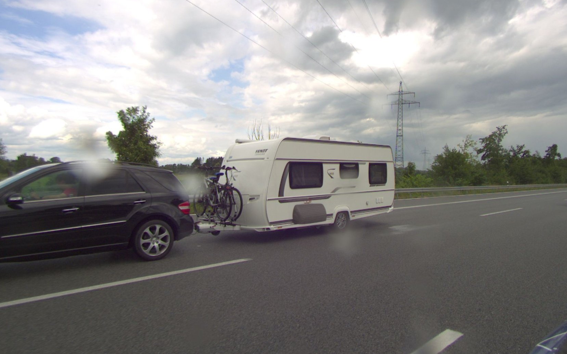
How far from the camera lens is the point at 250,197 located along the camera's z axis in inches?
321

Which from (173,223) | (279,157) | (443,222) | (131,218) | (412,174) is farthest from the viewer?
(412,174)

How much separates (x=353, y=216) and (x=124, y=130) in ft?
52.5

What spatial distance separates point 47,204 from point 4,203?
514 millimetres

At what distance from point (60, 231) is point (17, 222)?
0.57 m

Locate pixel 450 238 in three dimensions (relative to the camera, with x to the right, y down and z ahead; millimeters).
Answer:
(4094, 1440, 8413)

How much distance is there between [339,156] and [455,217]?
617cm

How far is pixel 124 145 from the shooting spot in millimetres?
19905

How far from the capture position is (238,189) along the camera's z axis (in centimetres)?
794

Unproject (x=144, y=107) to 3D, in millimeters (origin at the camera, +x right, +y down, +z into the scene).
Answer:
(-8325, -4036, 20111)

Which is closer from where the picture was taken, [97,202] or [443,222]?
[97,202]

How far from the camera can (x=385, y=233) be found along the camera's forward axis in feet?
29.8

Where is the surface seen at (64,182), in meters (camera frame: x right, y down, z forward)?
(-3.48, 0.08, 5.31)

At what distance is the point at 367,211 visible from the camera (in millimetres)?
10278

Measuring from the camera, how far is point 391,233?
29.8 ft

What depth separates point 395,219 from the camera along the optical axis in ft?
39.5

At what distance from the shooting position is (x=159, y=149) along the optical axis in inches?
804

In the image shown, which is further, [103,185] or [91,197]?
[103,185]

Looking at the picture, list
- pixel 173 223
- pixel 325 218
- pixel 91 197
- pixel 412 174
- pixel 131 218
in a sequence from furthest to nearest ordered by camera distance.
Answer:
pixel 412 174 → pixel 325 218 → pixel 173 223 → pixel 131 218 → pixel 91 197

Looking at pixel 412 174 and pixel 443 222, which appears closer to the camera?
pixel 443 222

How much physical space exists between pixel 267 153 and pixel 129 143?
1440 cm

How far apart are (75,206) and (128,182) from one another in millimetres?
922

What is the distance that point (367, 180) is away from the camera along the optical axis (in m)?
10.3
